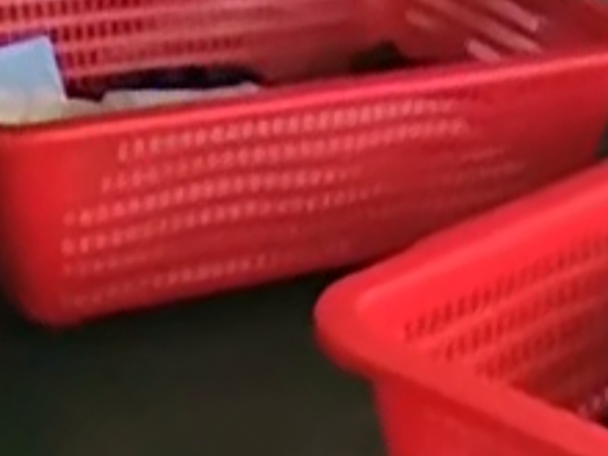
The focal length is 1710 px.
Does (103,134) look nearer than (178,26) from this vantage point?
Yes

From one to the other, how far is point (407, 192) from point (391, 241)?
0.030 m

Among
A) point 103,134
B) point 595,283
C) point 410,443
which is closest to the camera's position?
point 410,443

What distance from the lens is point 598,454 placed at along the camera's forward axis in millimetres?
487

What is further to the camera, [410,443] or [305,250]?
[305,250]

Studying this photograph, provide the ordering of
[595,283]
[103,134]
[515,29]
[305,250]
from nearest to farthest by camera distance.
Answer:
[595,283]
[103,134]
[305,250]
[515,29]

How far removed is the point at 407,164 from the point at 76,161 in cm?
16.6

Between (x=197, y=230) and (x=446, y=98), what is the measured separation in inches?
5.21

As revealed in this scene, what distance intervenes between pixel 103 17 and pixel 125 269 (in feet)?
0.926

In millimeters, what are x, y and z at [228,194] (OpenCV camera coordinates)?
(-35, -15, 795)

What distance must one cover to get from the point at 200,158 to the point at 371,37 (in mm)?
319

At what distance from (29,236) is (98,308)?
4.9cm

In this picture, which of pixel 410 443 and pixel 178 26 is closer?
pixel 410 443

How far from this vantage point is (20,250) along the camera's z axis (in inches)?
30.76

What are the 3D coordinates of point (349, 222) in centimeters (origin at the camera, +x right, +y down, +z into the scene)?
(2.2, -0.3, 83.1)

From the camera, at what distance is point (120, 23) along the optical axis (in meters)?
1.033

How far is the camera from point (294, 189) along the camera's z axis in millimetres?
806

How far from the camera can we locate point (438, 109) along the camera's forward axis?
807 mm

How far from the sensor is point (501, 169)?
0.841m

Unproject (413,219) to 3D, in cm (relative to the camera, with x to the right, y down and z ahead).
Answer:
(5.4, -0.4, 85.0)

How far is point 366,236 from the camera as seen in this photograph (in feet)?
2.757

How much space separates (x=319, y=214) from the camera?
2.683 ft

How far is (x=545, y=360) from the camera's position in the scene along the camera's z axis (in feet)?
2.122
